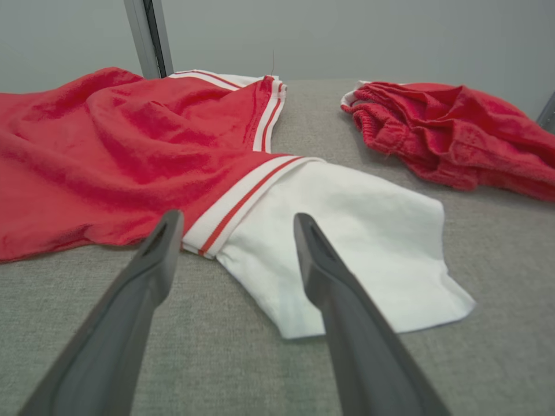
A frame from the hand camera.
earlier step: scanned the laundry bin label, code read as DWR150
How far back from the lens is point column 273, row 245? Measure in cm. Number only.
14.7

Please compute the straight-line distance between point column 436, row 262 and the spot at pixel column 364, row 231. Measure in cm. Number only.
4.2

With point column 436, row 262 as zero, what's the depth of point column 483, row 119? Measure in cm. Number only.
3.1

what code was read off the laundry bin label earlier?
it was DWR150

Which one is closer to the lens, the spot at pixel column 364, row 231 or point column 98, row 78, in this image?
spot at pixel column 364, row 231

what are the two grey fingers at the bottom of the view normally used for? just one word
gripping

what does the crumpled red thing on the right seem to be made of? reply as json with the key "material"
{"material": "fabric"}

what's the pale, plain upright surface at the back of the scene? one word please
wall

